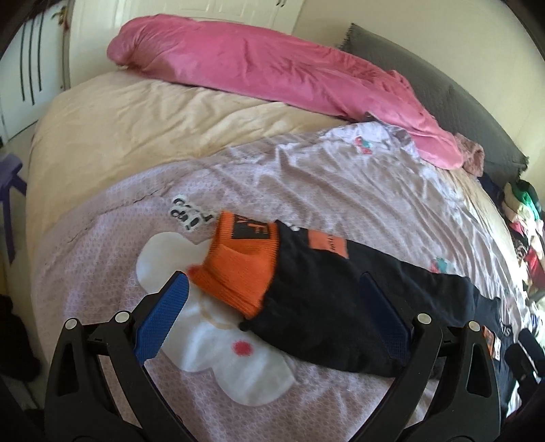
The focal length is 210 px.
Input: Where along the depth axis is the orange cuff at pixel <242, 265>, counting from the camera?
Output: 13.4cm
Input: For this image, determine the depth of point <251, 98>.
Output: 44.9cm
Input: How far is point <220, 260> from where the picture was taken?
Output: 12.8cm
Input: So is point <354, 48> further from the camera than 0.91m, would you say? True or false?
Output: true
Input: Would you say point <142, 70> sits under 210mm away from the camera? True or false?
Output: false
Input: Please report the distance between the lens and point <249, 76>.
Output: 45.4cm
